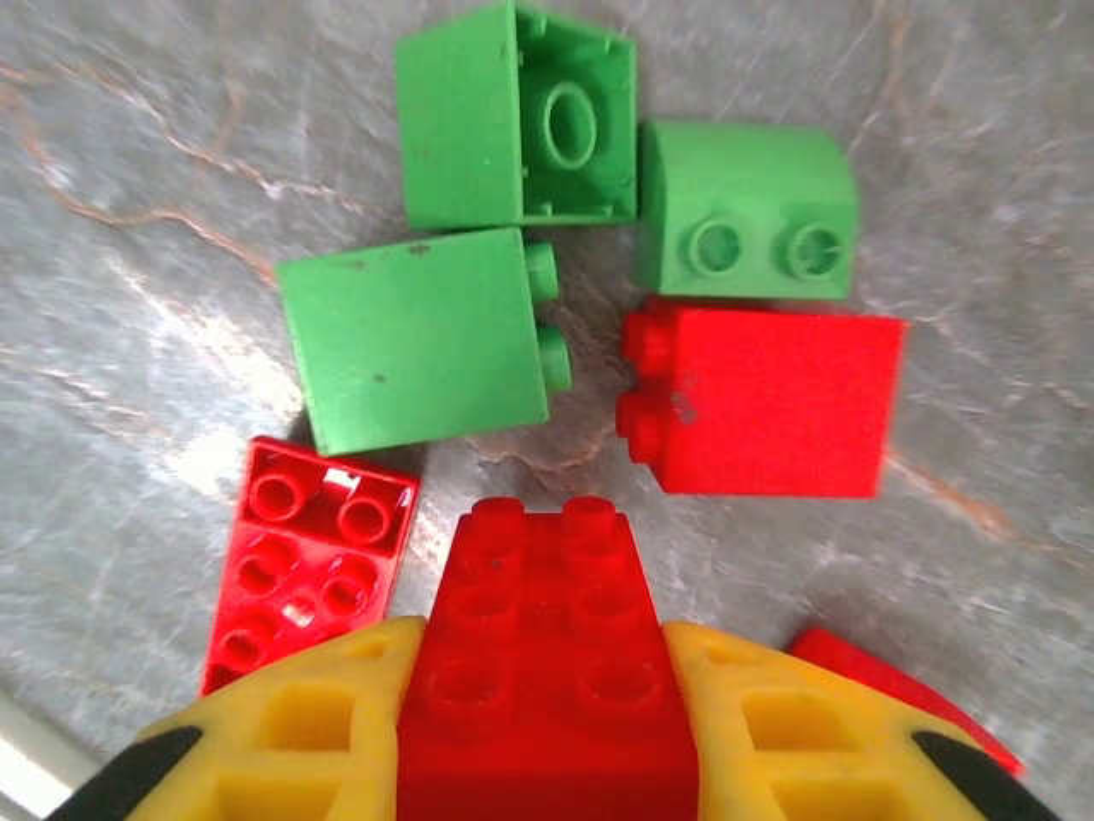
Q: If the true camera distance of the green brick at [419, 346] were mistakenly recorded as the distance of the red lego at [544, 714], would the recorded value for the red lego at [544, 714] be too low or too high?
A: too high
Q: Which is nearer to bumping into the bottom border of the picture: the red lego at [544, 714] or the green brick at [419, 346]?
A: the red lego
